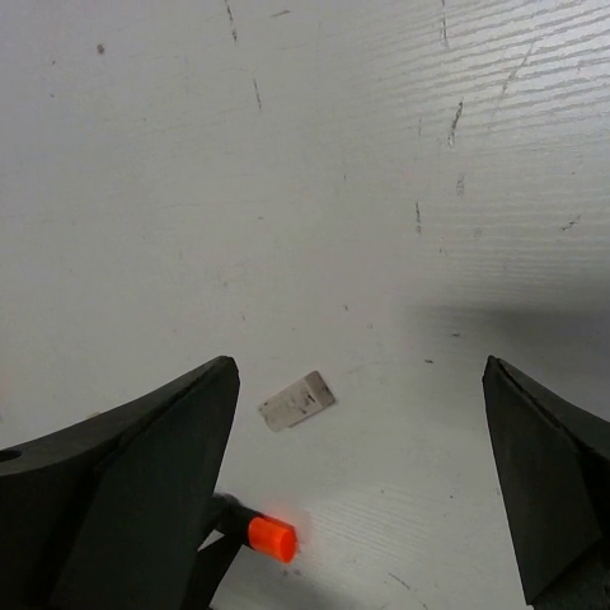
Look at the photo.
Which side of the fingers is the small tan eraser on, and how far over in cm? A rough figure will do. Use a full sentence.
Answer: For the fingers to line up with the small tan eraser, the hand should shift 4 cm left.
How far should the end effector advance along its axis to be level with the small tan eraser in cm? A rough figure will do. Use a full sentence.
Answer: Moving straight along its axis, the tool tip reaches the level of the small tan eraser after 6 cm.
